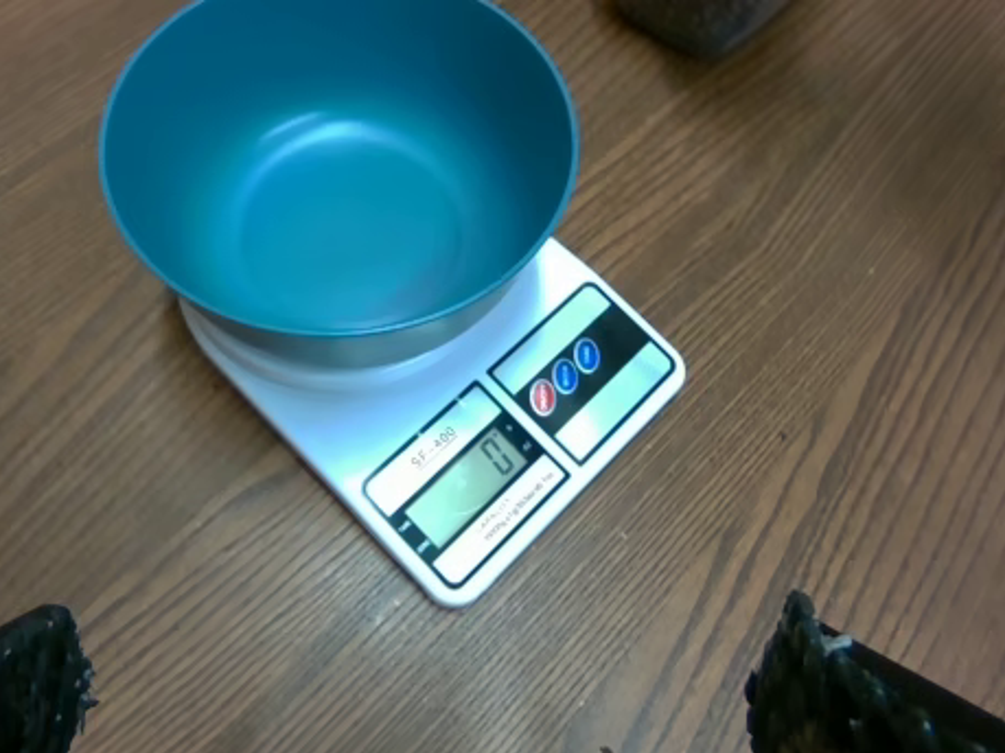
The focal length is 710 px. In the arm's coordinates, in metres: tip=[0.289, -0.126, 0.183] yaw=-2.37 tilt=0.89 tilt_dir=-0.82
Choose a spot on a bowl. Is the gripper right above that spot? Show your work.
Bowl: at (333, 187)
Going straight down, the gripper lands at: (417, 695)
Error right in the picture ≈ -0.042 m
Error up in the picture ≈ 0.209 m
Picture right, in the arm's axes = (cos(yaw), sin(yaw)) = (cos(-2.37), sin(-2.37)) = (-0.717, -0.697)
Picture up, in the arm's axes = (-sin(yaw), cos(yaw)) = (0.697, -0.717)
Move = error right × picture right + error up × picture up = -0.042 × (-0.717, -0.697) + 0.209 × (0.697, -0.717) = (0.176, -0.121) m
New position = tip + move = (0.289, -0.126) + (0.176, -0.121) = (0.465, -0.247) m
Length of the move = √(0.176² + (-0.121)²) = 0.214 m
Lined up (within 0.02 m)? 0.214 ≥ 0.02, so no
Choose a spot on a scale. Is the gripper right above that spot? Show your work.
Scale: at (574, 375)
Going straight down, the gripper lands at: (417, 695)
Error right in the picture ≈ 0.065 m
Error up in the picture ≈ 0.127 m
Picture right, in the arm's axes = (cos(yaw), sin(yaw)) = (cos(-2.37), sin(-2.37)) = (-0.717, -0.697)
Picture up, in the arm's axes = (-sin(yaw), cos(yaw)) = (0.697, -0.717)
Move = error right × picture right + error up × picture up = 0.065 × (-0.717, -0.697) + 0.127 × (0.697, -0.717) = (0.042, -0.136) m
New position = tip + move = (0.289, -0.126) + (0.042, -0.136) = (0.331, -0.262) m
Length of the move = √(0.042² + (-0.136)²) = 0.142 m
Lined up (within 0.02 m)? 0.142 ≥ 0.02, so no
